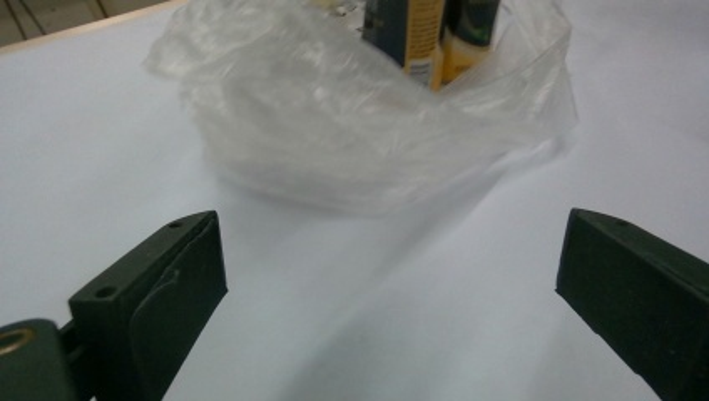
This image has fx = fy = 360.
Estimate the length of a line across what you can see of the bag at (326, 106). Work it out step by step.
Physical span ≈ 27.6 cm
Edges: (191, 106), (572, 106)
Span in pixels = 572 − 191 = 381 px
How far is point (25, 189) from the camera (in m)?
0.212
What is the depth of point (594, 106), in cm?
27.0
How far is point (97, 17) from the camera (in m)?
1.223
